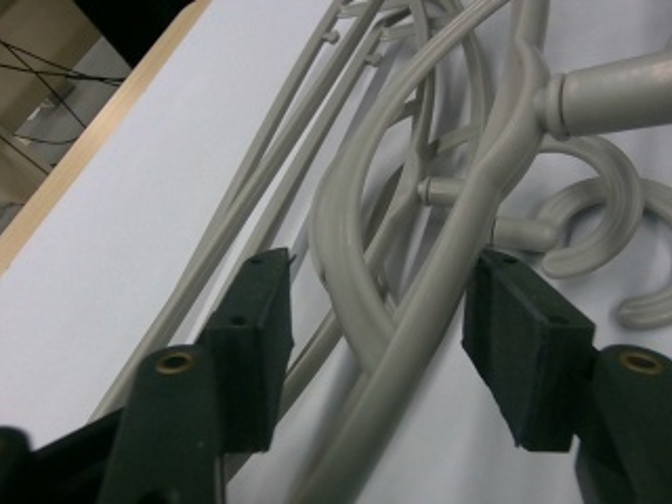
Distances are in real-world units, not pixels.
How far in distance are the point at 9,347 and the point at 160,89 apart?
0.817 ft

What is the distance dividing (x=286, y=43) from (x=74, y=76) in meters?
1.44

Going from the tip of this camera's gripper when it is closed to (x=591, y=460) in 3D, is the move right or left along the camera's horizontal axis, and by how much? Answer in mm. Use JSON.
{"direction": "right", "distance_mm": 28}

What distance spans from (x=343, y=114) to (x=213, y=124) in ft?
0.38

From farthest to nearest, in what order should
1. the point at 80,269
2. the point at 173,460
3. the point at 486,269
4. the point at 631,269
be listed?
1. the point at 80,269
2. the point at 631,269
3. the point at 486,269
4. the point at 173,460

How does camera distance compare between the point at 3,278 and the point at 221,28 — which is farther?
the point at 221,28

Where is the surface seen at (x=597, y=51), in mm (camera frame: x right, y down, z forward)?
(142, -109, 243)

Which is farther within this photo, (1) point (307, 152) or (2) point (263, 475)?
(1) point (307, 152)

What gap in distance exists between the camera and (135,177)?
35.5 cm

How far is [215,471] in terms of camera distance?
5.2 cm

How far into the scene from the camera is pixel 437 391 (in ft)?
0.59

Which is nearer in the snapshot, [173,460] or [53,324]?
[173,460]

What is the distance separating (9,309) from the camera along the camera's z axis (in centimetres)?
32.2

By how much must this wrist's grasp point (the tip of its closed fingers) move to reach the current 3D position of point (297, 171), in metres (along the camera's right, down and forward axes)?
(-0.035, -0.056, 0.162)

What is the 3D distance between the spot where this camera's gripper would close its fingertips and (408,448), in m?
0.09

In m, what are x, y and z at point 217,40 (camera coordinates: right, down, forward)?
(-0.111, -0.199, 0.429)

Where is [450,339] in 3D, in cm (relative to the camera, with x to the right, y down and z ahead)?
(4.8, 3.6, 18.9)

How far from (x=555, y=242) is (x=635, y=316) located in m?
0.04

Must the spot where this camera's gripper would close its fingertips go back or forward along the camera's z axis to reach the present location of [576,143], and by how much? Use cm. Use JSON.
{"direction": "forward", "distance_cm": 6.8}

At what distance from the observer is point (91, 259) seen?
0.32 metres

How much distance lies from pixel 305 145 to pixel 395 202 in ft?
0.32

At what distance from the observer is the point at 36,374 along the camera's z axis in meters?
0.27

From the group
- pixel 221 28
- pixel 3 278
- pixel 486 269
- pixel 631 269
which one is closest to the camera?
pixel 486 269

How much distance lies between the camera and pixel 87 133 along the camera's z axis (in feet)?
1.55

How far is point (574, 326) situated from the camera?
0.232 feet

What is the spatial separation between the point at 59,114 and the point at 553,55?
6.868ft

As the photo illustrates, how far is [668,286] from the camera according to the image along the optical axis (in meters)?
0.17
